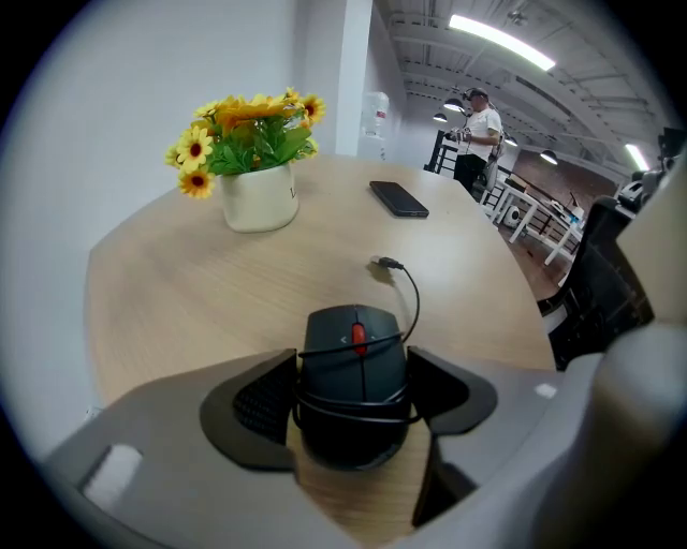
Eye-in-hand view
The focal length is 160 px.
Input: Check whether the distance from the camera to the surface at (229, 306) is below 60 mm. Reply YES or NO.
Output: NO
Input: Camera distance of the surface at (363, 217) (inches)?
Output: Depth: 9.6 in.
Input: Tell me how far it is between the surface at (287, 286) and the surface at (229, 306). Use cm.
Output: Somewhere around 5.8 cm.
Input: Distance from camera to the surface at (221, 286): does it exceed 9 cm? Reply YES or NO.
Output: YES
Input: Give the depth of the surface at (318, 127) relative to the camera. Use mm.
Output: Estimated at 866 mm.
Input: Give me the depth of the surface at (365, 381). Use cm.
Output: Estimated at 8.4 cm.
